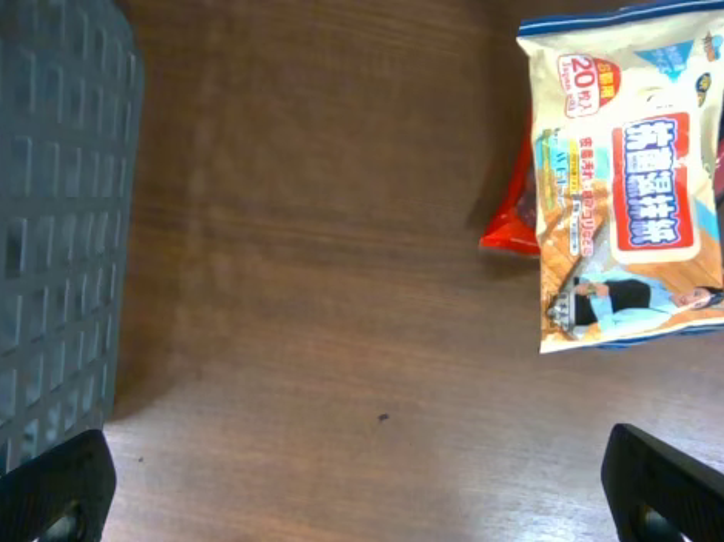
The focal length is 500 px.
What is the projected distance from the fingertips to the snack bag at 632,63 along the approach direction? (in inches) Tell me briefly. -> Roughly 10.0 inches ahead of the tips.
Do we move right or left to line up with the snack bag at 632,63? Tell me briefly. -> Confirmed: right.
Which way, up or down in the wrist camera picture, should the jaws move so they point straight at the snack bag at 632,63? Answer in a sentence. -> The gripper should go up.
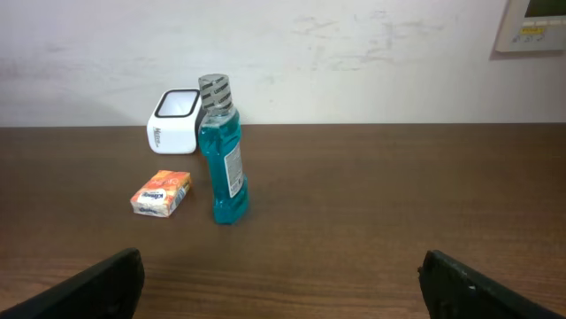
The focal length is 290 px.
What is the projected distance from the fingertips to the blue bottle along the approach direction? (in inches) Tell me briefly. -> Roughly 8.3 inches ahead of the tips.
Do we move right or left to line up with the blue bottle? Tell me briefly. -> Confirmed: left.
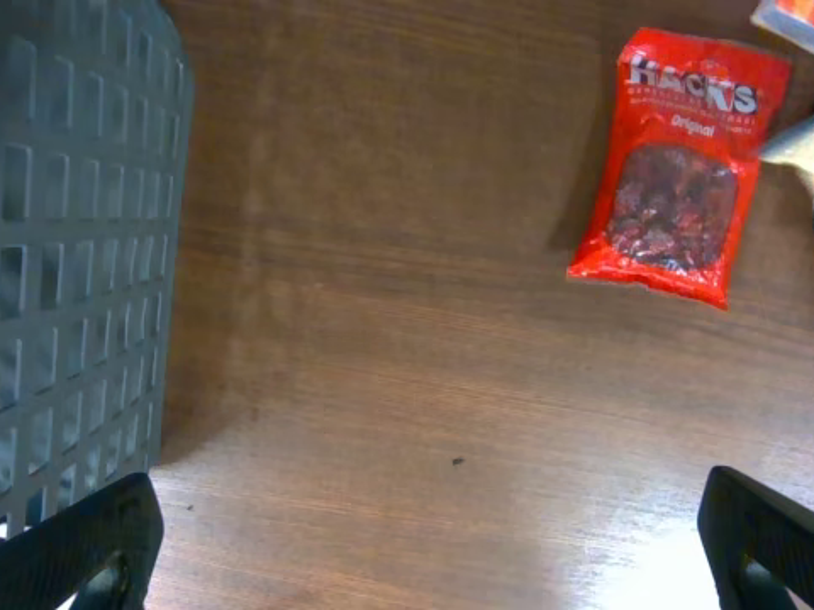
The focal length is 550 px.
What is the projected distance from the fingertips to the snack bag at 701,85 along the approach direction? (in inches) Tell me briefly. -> Roughly 11.9 inches ahead of the tips.
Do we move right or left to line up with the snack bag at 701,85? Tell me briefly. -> Confirmed: right.
